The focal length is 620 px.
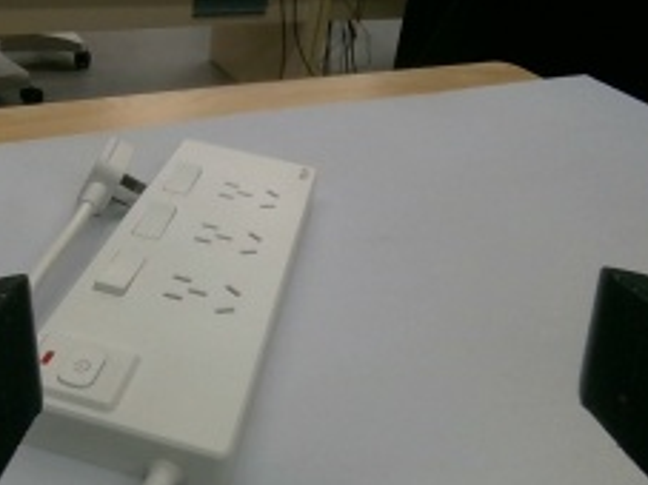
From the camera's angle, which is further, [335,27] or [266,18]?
[335,27]

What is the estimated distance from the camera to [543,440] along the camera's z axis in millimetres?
272

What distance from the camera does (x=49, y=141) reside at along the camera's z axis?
39.2 centimetres

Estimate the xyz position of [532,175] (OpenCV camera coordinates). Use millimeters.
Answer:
(152, -49, 483)

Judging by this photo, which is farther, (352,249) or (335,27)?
(335,27)

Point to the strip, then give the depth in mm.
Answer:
[198,275], 276 mm

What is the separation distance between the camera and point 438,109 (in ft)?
1.822

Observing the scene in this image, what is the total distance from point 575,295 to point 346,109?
0.241 meters

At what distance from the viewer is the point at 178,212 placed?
31.2 centimetres

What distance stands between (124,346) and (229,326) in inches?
1.75

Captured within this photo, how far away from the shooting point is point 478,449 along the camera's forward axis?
260 mm

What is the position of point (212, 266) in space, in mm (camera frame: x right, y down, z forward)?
(-52, 11, 283)

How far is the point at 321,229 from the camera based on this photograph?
14.58 inches

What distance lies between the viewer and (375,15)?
179.5 centimetres

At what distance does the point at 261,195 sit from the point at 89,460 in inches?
6.82

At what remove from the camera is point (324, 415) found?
0.844 feet

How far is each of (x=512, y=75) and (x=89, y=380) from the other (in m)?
0.637

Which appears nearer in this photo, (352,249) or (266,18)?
(352,249)
